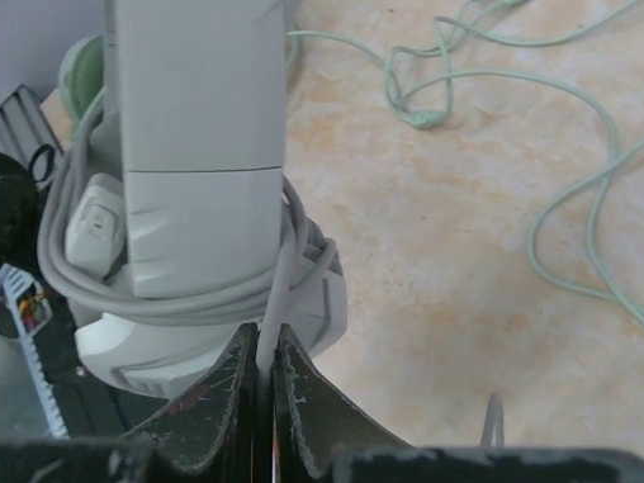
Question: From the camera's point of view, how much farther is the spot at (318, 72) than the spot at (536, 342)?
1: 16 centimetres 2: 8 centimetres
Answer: 1

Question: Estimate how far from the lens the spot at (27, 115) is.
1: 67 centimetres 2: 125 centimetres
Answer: 1

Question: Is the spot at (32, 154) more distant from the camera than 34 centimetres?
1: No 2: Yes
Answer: 2

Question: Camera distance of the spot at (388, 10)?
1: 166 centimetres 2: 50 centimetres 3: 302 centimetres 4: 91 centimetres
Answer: 2

